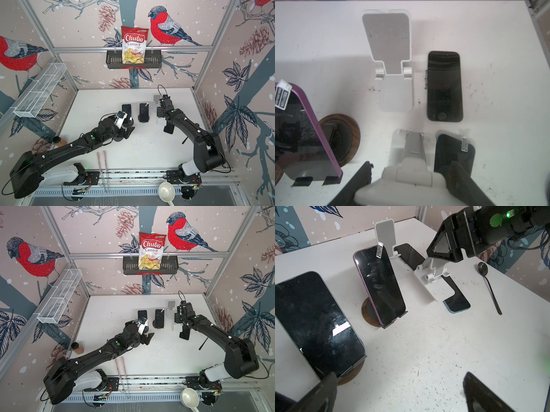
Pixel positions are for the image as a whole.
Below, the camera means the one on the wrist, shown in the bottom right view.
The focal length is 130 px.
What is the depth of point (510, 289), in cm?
45.1
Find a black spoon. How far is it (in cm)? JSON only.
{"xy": [489, 287], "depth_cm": 43.9}
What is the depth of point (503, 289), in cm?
44.6
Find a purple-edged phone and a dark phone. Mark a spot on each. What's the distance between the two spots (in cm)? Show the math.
Purple-edged phone: at (379, 285), depth: about 26.1 cm
Dark phone: at (311, 319), depth: about 18.4 cm
Gap across the image: about 10.1 cm
Depth gap = 26.1 - 18.4 = 7.7 cm
Distance = sqrt(gap across the image^2 + depth gap^2) = sqrt(10.1^2 + 7.7^2) = 12.7 cm
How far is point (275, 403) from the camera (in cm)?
10.3
